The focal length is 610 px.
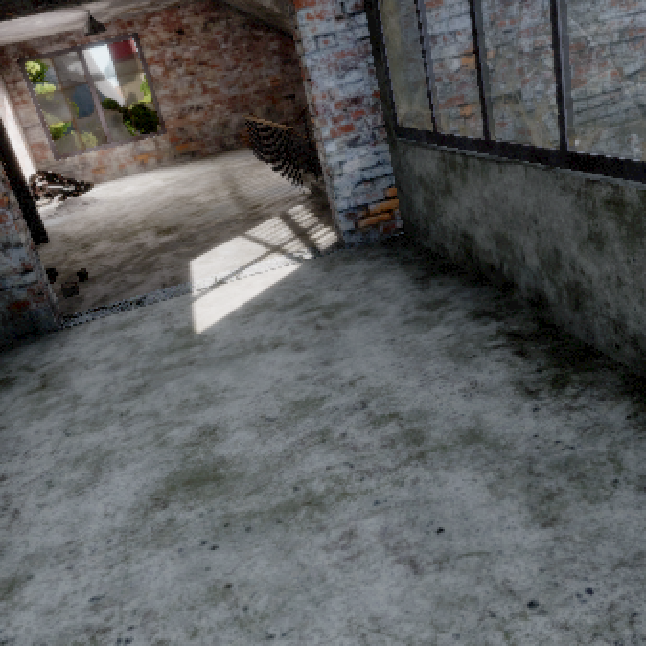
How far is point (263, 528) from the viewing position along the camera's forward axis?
2.23 m

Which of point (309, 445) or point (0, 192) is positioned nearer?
point (309, 445)

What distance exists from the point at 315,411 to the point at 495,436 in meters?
0.85

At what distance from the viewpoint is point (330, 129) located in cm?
477

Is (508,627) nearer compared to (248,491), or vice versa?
(508,627)

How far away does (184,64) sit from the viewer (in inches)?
538

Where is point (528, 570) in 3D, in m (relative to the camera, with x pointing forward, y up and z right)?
(1.81, -0.72, 0.60)

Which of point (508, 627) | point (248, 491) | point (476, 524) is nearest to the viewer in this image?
point (508, 627)

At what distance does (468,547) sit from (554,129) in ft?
14.1

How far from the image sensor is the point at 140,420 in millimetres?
3169

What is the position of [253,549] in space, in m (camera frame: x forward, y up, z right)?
(2.14, -0.78, -0.24)

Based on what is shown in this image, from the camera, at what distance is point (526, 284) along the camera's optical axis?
3.33 m

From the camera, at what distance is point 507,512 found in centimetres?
204

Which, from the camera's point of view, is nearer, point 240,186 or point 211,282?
point 211,282

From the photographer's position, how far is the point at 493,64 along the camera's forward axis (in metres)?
4.88

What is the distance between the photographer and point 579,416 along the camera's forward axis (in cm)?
242

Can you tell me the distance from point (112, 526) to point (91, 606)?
0.40 meters

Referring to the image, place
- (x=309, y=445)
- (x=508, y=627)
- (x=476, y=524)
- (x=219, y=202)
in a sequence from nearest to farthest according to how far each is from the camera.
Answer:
(x=508, y=627) < (x=476, y=524) < (x=309, y=445) < (x=219, y=202)

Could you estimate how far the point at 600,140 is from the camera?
210 inches

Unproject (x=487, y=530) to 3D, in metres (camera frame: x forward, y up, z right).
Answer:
(1.99, -0.66, 0.53)

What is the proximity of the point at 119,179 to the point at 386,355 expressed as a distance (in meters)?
12.4

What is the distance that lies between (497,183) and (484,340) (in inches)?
34.1

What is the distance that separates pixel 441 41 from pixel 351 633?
4.36m
